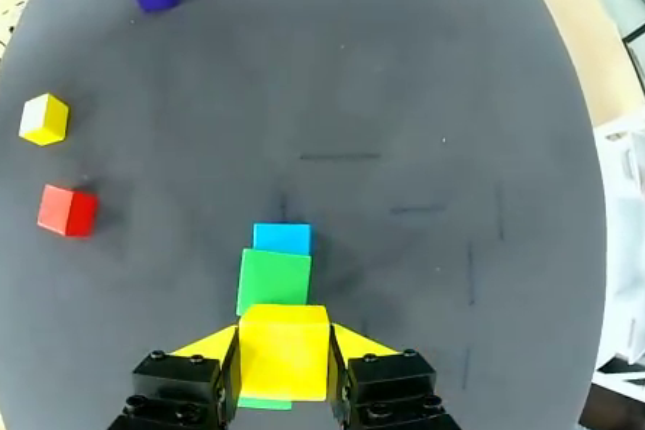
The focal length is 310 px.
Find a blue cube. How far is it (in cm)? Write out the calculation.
Pixel: (271, 236)
Edges: (254, 234), (311, 240)
Size in pixels = √((311 − 254)² + (240 − 234)²) = 57 px
True size ≈ 2.9 cm
Depth = focal length × true size ÷ size in pixels = 310 × 2.9 ÷ 57 = 15.8 cm
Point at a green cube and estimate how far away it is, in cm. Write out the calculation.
Pixel: (274, 278)
Edges: (240, 281), (308, 289)
Size in pixels = √((308 − 240)² + (289 − 281)²) = 68 px
True size ≈ 2.9 cm
Depth = focal length × true size ÷ size in pixels = 310 × 2.9 ÷ 68 = 13.2 cm
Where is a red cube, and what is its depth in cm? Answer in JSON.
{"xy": [68, 210], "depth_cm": 15.7}
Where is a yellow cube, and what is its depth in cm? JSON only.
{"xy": [45, 113], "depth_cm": 16.1}
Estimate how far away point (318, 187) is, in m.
0.190
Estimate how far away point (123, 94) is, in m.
0.193
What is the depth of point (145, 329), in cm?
18.1
